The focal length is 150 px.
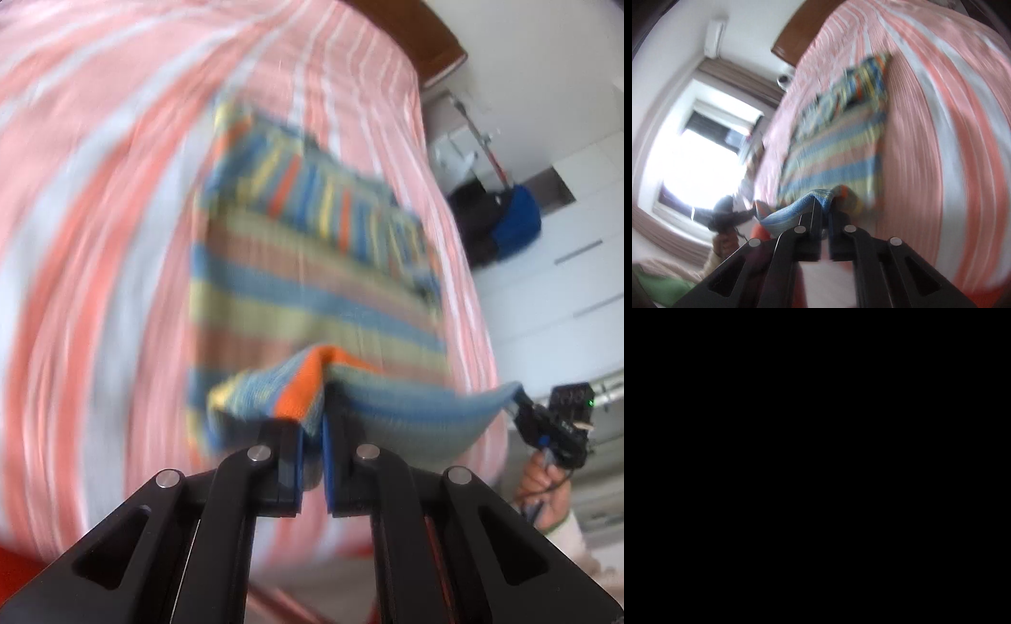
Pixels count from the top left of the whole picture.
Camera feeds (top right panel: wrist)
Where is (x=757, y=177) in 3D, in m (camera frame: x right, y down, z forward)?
(-0.392, 0.090, 0.818)

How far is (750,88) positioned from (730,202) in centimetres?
242.4

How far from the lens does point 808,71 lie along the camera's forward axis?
1011mm

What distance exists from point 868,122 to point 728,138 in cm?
317.8

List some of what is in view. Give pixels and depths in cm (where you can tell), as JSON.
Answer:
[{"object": "garment", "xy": [833, 154], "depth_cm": 28.6}, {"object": "bright window", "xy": [691, 166]}, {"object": "brown headboard", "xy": [793, 47], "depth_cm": 148.4}, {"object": "wall air conditioner", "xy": [715, 35]}]

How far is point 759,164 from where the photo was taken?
935 mm

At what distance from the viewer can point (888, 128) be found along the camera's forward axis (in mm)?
200

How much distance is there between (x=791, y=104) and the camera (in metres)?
0.881

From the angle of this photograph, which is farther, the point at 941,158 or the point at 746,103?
the point at 746,103

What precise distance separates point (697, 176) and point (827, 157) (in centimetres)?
314.0

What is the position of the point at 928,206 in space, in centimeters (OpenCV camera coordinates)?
(10.8, 4.5, 11.7)

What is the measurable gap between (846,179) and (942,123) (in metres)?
0.165

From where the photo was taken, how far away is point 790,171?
0.431 meters

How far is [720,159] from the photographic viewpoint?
2.469 m

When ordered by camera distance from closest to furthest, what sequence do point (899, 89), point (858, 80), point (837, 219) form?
point (837, 219) → point (899, 89) → point (858, 80)

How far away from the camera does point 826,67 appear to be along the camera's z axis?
2.129 feet

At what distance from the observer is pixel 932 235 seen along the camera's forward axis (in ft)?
0.333

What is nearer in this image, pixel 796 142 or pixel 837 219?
pixel 837 219
